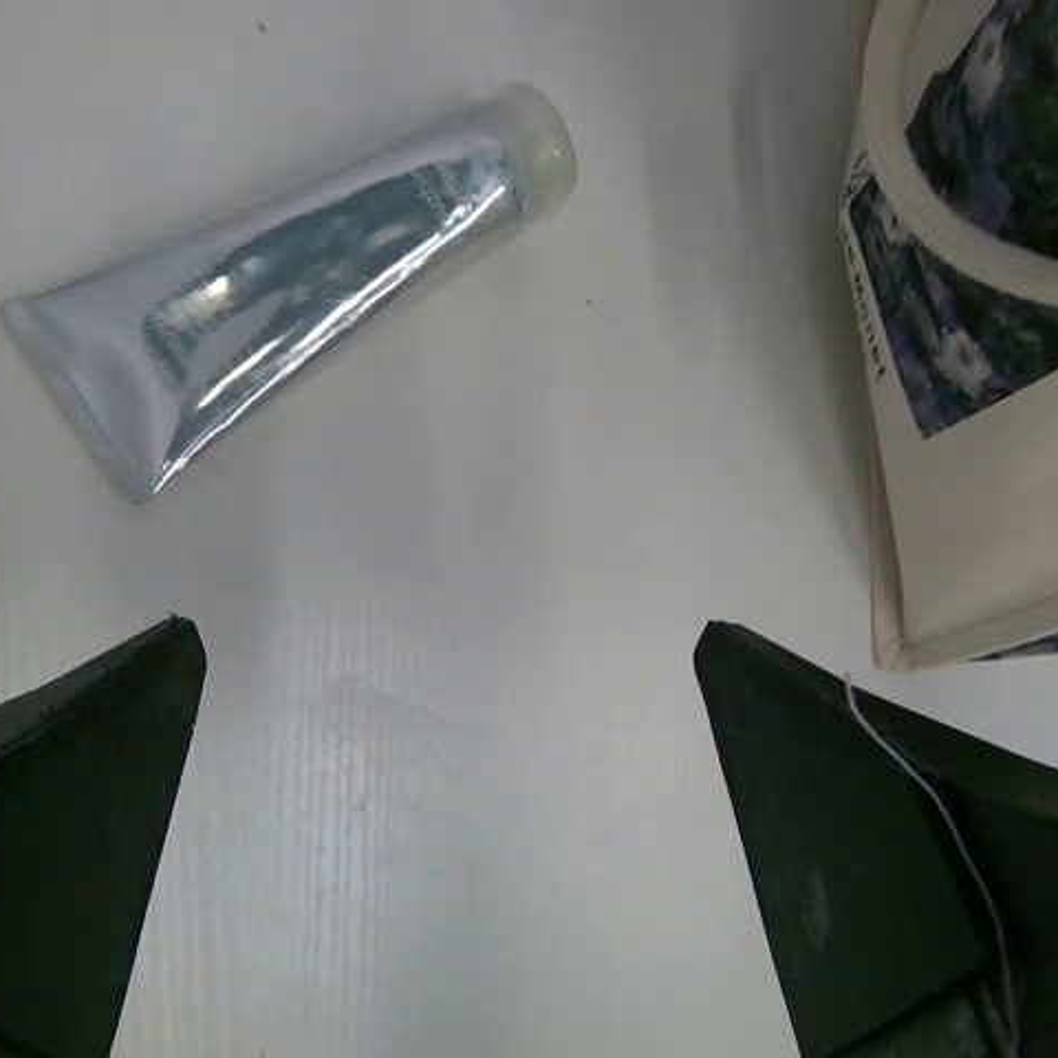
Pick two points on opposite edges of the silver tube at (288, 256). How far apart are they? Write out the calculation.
Physical size ≈ 19.8 cm
Edges: (63, 410), (535, 89)
Apparent size = √((535 − 63)² + (410 − 89)²) = 571 px
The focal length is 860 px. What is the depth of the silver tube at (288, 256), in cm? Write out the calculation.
Depth = focal length × physical size ÷ apparent size = 860 × 19.8 ÷ 571 = 29.8 cm
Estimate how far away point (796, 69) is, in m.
0.405
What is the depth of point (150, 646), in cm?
12.8
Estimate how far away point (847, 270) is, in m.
0.370
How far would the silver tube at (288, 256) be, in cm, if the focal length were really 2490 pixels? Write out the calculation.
Depth = focal length × physical size ÷ apparent size = 2490 × 19.8 ÷ 571 = 86.3 cm
